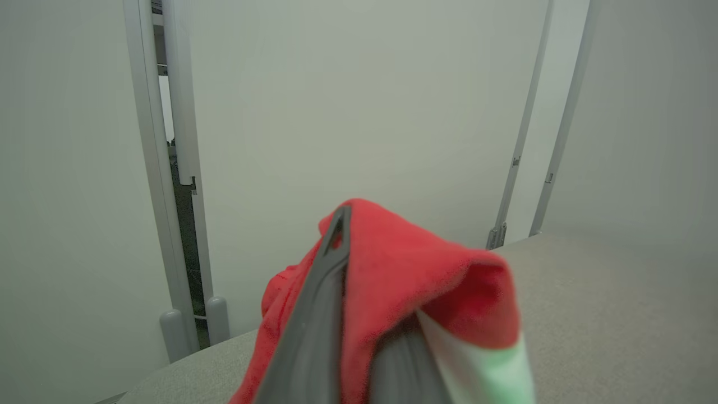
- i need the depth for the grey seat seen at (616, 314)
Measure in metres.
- The camera is 0.380 m from the grey seat seen at (616, 314).
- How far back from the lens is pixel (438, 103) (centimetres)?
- 66.3 cm, roughly.
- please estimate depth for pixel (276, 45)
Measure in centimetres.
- Maybe 44.0 cm.
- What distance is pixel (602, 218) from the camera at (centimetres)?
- The depth is 75.9 cm.
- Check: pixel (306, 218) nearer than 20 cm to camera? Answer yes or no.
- no
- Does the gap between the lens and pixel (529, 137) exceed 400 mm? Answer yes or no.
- yes
